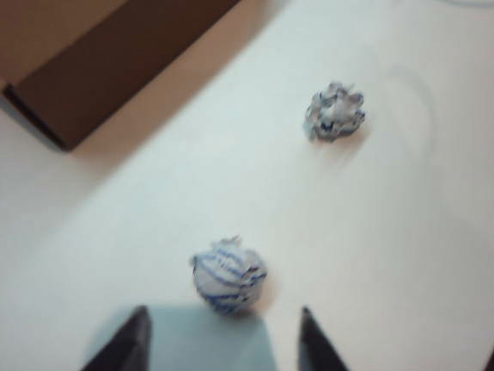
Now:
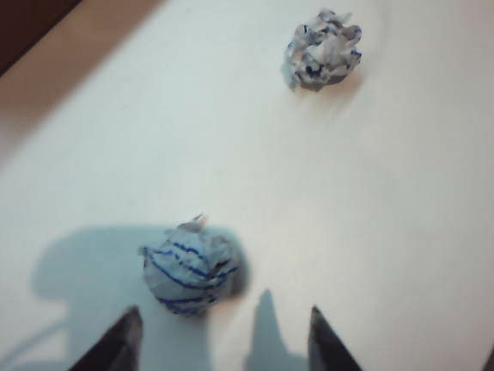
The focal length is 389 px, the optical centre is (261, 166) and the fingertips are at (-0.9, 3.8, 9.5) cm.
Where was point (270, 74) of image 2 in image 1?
[293, 130]
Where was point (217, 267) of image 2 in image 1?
[250, 271]
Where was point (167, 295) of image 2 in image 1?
[211, 292]
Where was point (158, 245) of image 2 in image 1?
[205, 253]
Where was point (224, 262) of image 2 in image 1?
[255, 268]
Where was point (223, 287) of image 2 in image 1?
[255, 289]
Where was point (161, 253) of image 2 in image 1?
[208, 258]
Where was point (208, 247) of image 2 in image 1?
[243, 255]
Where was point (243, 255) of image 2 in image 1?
[270, 270]
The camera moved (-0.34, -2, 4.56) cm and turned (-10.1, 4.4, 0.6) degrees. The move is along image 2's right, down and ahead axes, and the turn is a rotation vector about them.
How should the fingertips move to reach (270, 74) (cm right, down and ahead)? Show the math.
Same point in image 1: (293, 130)
Lens distortion: small
Corrected for the turn = (293, 130) rotated by (10.1, -4.4, -0.6) degrees = (263, 59)
Parallax in y = 59 − 74 = -15 px
Pixels from centre = 59 − 166 = -107 px
Depth = (focal length × move down − pixels from centre × move ahead) / parallax = (389 × (-2) − (-107) × 4.56) / (-15) = (-778 − (-487.92)) / (-15) = -290.08 / (-15) = 19.3 cm
Right of the camera = (x − centre x) × depth / focal length = (270 − 261) × 19.3 / 389 = 0.4 cm
Down from the camera = (y − centre y) × depth / focal length = (74 − 166) × 19.3 / 389 = -4.6 cm
From the fingertips = (right, down, depth) − fingertips = (0.4, -4.6, 19.3) − (-0.9, 3.8, 9.5) = (1.3, -8.4, 9.8) cm
If I closed now, would that point be between the fingertips? no
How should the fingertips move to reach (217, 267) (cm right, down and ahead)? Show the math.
Same point in image 1: (250, 271)
Lens distortion: small
Corrected for the turn = (250, 271) rotated by (10.1, -4.4, -0.6) degrees = (221, 201)
Parallax in y = 201 − 267 = -66 px
Pixels from centre = 201 − 166 = 35 px
Depth = (focal length × move down − pixels from centre × move ahead) / parallax = (389 × (-2) − 35 × 4.56) / (-66) = (-778 − 159.6) / (-66) = -937.6 / (-66) = 14.2 cm
Right of the camera = (x − centre x) × depth / focal length = (217 − 261) × 14.2 / 389 = -1.6 cm
Down from the camera = (y − centre y) × depth / focal length = (267 − 166) × 14.2 / 389 = 3.7 cm
From the fingertips = (right, down, depth) − fingertips = (-1.6, 3.7, 14.2) − (-0.9, 3.8, 9.5) = (-0.7, -0.1, 4.7) cm
If I closed now, would that point be between the fingertips? no
